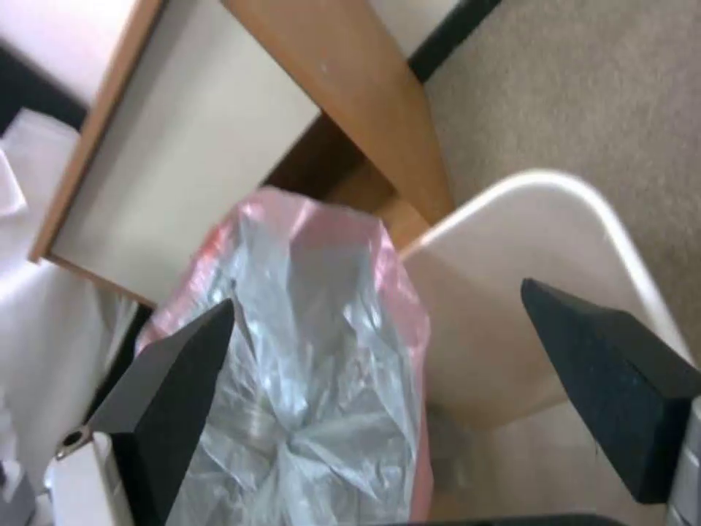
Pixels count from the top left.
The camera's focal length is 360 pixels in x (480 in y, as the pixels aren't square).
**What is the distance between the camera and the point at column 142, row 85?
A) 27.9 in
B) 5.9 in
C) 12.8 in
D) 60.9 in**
C

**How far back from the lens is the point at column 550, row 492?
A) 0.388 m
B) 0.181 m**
A

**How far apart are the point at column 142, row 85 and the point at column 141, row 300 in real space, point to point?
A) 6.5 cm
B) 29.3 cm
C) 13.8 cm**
B

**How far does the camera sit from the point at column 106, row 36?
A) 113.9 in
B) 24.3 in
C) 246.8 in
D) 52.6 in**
B

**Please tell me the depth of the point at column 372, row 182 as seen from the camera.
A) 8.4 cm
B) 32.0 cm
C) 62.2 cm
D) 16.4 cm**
C

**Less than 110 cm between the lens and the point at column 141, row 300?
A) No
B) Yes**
B

